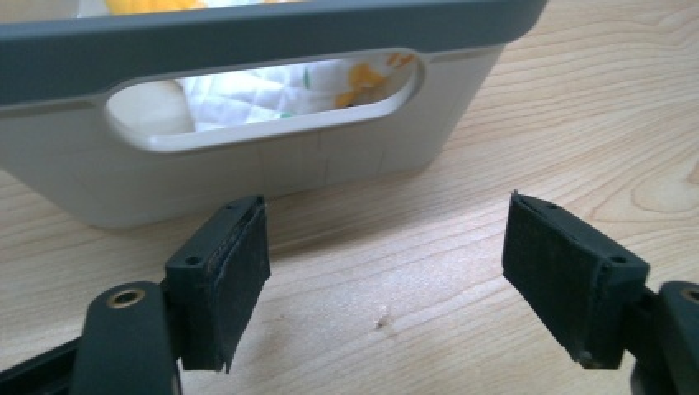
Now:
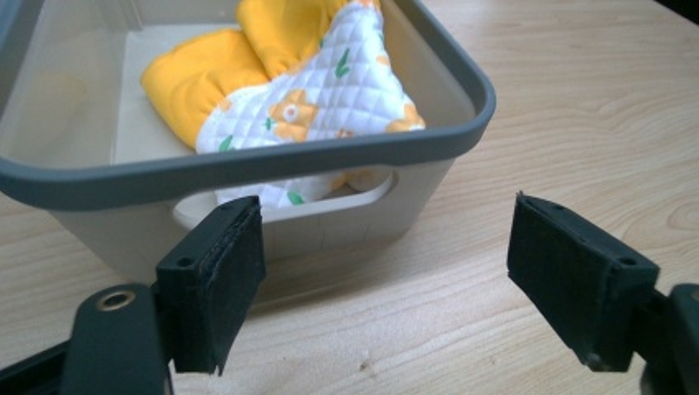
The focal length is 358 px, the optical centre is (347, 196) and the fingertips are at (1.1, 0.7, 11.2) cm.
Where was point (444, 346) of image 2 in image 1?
[480, 299]
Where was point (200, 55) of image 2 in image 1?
out of view
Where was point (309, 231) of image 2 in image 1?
[307, 158]
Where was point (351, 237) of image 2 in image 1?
[363, 169]
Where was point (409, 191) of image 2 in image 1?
[436, 103]
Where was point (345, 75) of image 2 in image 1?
out of view
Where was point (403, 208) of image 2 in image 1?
[426, 130]
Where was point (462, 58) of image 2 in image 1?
out of view
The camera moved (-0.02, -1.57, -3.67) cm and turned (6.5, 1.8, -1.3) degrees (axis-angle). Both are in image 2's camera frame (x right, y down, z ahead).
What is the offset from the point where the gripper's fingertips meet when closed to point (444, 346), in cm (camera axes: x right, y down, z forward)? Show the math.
Match in image 1: (480, 299)
Lens distortion: small
With the camera's turn undone = (480, 299) rotated by (-6.5, -1.8, 1.3) degrees = (470, 346)
Parallax in x = 470 - 444 = 26 px
Pixels from centre = 470 - 347 = 123 px
Depth = (focal length * move right - pixels from centre * move ahead) / parallax = (358 * (-0.02) - 123 * (-3.67)) / 26 = (-7.16 - (-451.41)) / 26 = 444.25 / 26 = 17.1 cm
Right of the camera = (x - centre x) * depth / focal length = (444 - 347) * 17.1 / 358 = 4.6 cm
Down from the camera = (y - centre y) * depth / focal length = (346 - 196) * 17.1 / 358 = 7.2 cm
Offset = (right, down, depth) - fingertips = (4.6, 7.2, 17.1) - (1.1, 0.7, 11.2) = (3.5, 6.5, 5.9) cm
Would the fingertips close on that exact spot? no
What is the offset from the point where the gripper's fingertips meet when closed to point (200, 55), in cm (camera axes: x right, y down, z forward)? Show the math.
Match in image 1: out of view, so can't triangulate
Depth by eye ≈ 23.4 cm
Right of the camera ≈ -9.7 cm
Down from the camera ≈ -9.4 cm
Offset = (right, down, depth) - fingertips = (-9.7, -9.4, 23.4) - (1.1, 0.7, 11.2) = (-10.8, -10.1, 12.2) cm
Would the fingertips close on that exact spot? no
